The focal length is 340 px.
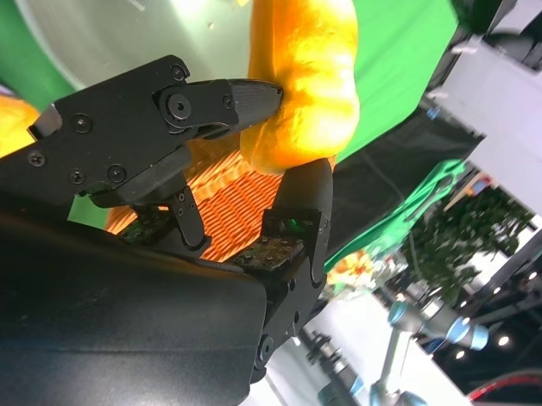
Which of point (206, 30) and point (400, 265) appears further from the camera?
point (400, 265)

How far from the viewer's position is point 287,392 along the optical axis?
175.1 cm

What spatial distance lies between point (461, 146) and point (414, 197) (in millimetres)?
236

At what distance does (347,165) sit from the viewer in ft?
3.35

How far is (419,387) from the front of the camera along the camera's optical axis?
66.08 inches

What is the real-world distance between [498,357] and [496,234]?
215.4 centimetres

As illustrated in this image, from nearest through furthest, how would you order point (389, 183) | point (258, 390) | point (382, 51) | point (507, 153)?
point (382, 51) → point (389, 183) → point (258, 390) → point (507, 153)

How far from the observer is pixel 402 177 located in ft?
3.31

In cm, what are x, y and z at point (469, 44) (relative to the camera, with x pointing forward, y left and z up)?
(216.2, -129.6, 104.0)

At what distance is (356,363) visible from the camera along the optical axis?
181.4cm

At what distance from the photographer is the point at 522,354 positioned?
4687 mm

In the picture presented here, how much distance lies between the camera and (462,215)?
4.20 metres

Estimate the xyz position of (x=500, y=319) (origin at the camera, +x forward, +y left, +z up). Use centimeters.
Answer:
(519.5, -360.9, -183.6)

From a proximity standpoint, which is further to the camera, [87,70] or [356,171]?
[356,171]

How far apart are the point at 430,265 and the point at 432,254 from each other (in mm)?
140

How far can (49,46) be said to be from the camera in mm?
215

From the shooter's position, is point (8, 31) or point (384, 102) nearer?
point (8, 31)

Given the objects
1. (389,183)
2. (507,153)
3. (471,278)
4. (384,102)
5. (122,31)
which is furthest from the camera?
(471,278)

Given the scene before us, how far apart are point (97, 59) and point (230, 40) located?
118 mm

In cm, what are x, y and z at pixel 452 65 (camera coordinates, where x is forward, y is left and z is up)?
(234.5, -128.7, 97.3)

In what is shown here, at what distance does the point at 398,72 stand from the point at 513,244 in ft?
14.93

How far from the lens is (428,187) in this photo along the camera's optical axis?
3.352ft

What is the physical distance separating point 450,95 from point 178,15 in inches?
107.16
